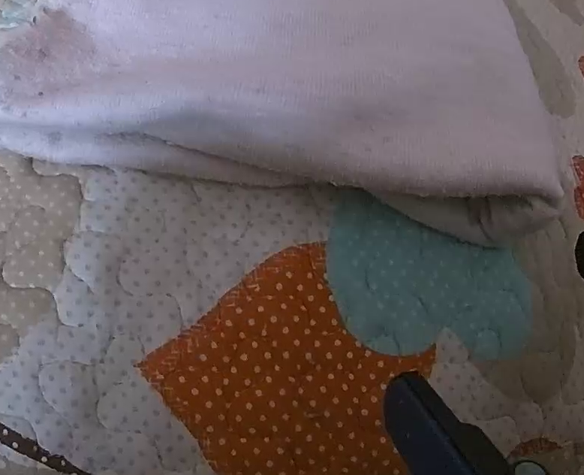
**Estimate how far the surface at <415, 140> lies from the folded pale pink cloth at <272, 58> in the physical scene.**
My estimate is 5.4 cm.

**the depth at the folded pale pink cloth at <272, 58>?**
I'd estimate 14.6 cm.

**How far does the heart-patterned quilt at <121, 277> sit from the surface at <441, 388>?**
~11.3 cm

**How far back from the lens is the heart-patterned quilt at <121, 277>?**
Depth: 14.3 cm.

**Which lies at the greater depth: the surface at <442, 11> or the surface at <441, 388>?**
The surface at <442, 11> sits farther back.

